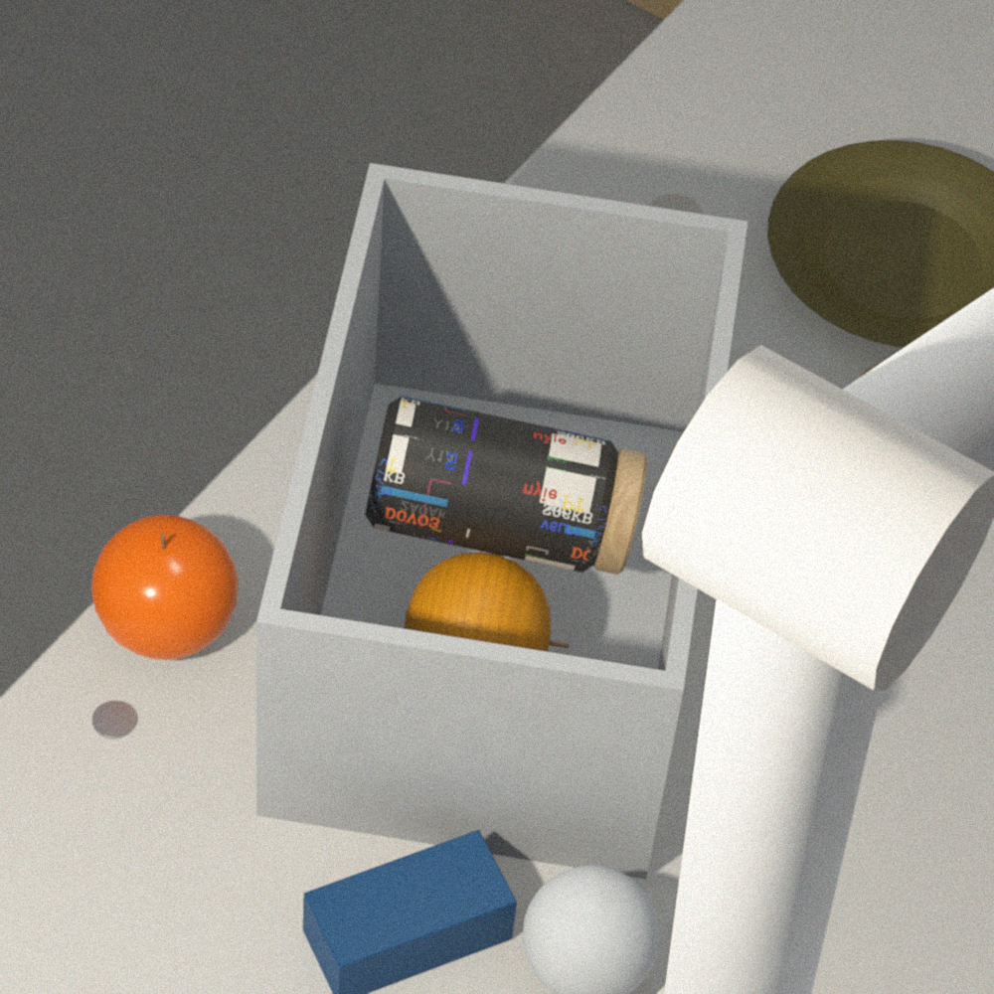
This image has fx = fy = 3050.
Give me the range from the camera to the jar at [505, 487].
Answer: The distance between the lens and the jar at [505, 487] is 1.54 m.
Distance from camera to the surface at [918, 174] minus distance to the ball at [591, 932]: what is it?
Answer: The camera's distance to the surface at [918, 174] is greater than its distance to the ball at [591, 932] by 0.39 m.
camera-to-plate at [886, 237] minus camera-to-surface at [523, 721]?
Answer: With the surface at [523, 721] set to zero depth, the plate at [886, 237] sits at 0.37 m.
